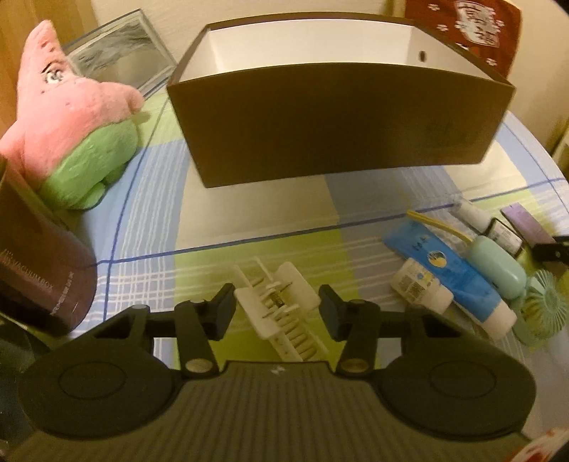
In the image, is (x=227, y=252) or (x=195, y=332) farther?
(x=227, y=252)

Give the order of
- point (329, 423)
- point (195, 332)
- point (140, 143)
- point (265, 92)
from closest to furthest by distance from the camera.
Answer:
point (329, 423) < point (195, 332) < point (265, 92) < point (140, 143)

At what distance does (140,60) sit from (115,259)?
37.9cm

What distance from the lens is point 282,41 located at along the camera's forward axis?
1.105 feet

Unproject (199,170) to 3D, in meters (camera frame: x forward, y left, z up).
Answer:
(0.241, 0.074, 0.054)

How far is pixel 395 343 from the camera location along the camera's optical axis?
165 millimetres

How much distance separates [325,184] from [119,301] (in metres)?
0.22

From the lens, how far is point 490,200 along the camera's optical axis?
0.23 meters

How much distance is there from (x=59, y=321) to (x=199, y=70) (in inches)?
11.83

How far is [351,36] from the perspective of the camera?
0.33m

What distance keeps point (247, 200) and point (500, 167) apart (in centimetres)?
33.1

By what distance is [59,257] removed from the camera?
16.3 cm

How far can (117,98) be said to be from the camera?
24.5 cm

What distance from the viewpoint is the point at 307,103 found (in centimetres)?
19.2

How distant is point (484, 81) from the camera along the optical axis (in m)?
0.16

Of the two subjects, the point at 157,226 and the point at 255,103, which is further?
the point at 157,226

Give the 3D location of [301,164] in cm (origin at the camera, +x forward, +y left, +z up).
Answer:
(24.9, -2.2, 6.0)

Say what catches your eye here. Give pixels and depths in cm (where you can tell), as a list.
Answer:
- small white bottle (420, 288): 16.6 cm
- mint hand fan (498, 270): 16.3 cm
- open brown box (338, 117): 20.5 cm
- white hair clip (288, 327)
- dark cylinder box (39, 277)
- blue tube (448, 277): 18.0 cm
